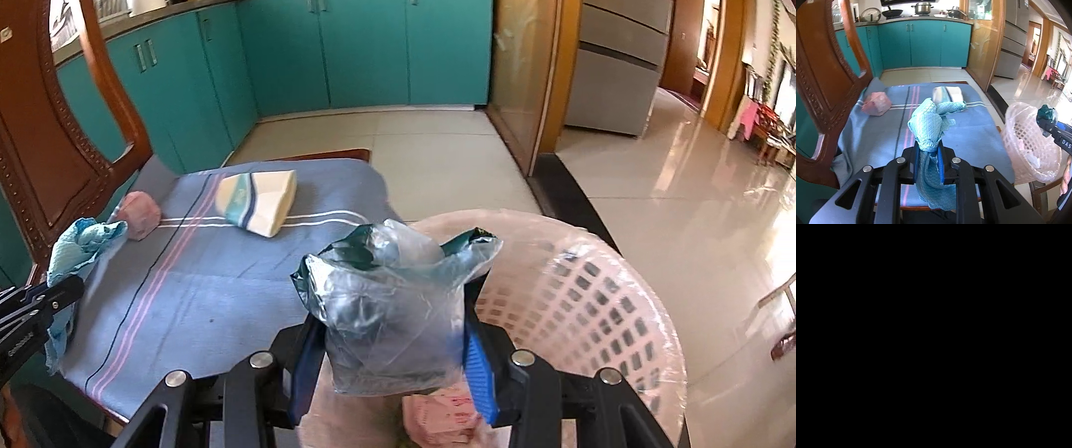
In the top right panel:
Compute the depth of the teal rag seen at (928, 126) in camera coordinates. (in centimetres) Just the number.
10.6

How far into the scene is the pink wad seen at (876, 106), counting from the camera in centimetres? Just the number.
28.9

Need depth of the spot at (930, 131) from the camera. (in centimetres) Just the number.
10.3

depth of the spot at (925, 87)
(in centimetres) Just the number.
39.3

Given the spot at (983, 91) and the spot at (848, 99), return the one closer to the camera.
spot at (848, 99)

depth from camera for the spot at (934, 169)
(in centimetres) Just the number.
9.7

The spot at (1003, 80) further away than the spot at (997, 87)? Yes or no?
yes

